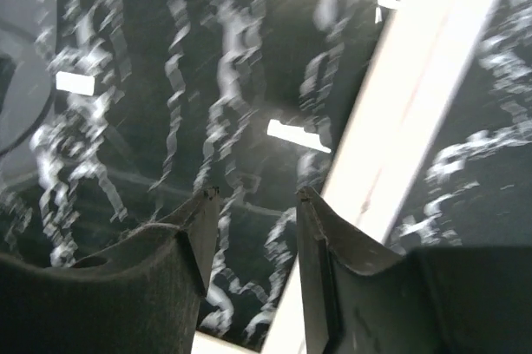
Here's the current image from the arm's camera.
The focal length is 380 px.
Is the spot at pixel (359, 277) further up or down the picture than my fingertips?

down

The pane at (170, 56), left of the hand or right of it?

left

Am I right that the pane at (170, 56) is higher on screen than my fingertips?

yes

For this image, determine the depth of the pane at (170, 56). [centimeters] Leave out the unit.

24.6

